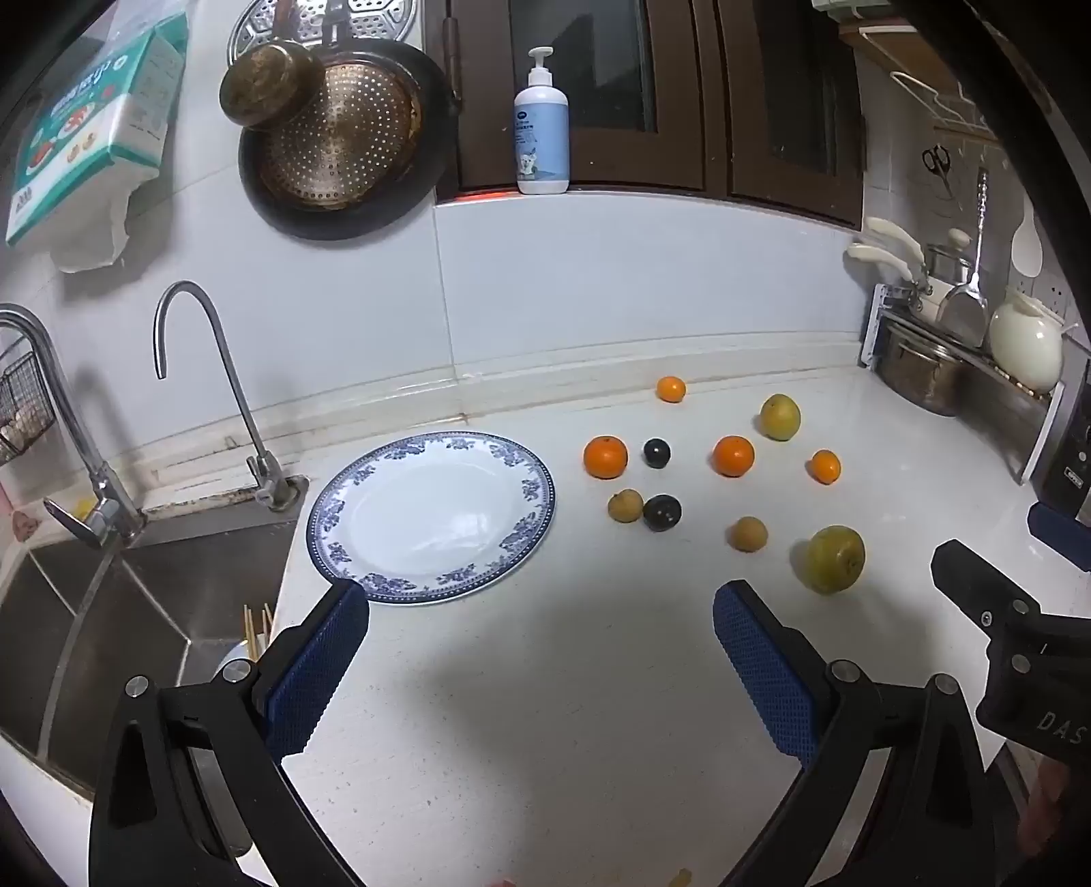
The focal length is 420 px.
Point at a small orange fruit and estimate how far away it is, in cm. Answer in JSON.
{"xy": [604, 457], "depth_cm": 36.6}
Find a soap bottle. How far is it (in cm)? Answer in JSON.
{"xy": [539, 106], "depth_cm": 32.0}
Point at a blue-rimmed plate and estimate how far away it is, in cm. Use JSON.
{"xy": [434, 516], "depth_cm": 34.5}
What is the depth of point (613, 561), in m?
0.298
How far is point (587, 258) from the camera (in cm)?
43.1
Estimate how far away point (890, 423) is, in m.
0.442
